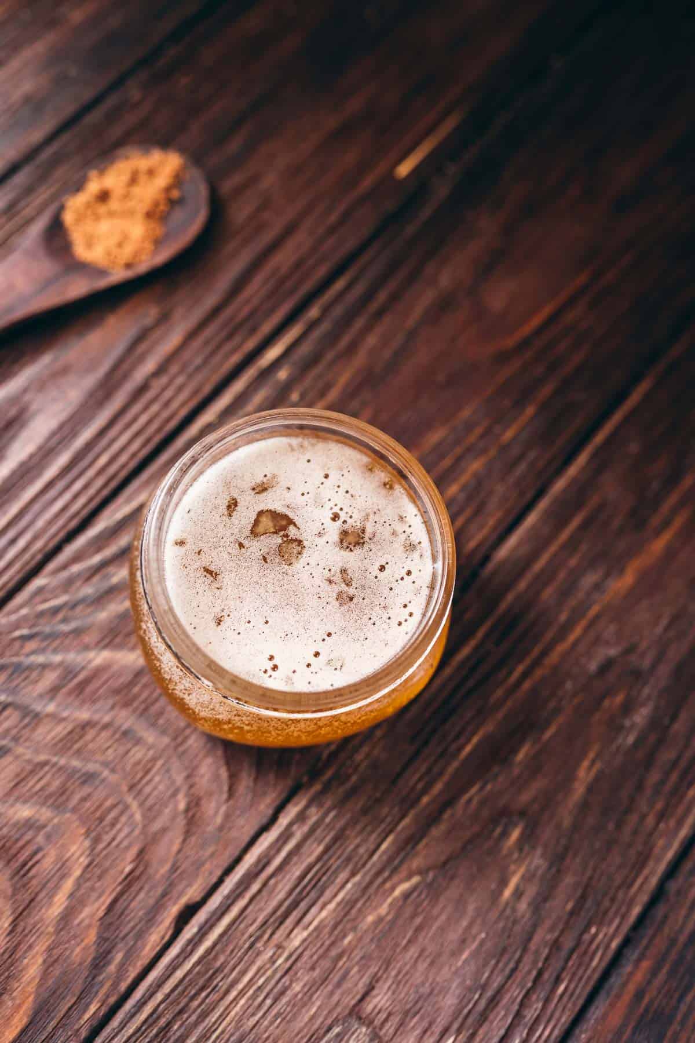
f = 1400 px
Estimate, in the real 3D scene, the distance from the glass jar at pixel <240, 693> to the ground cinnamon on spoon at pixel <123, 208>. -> 17.1 centimetres
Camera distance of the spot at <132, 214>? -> 44.0 centimetres
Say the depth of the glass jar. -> 35.5 centimetres
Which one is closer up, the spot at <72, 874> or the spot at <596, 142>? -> The spot at <72, 874>
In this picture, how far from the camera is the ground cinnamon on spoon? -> 44.0 centimetres
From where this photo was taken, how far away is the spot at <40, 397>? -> 42.9 centimetres
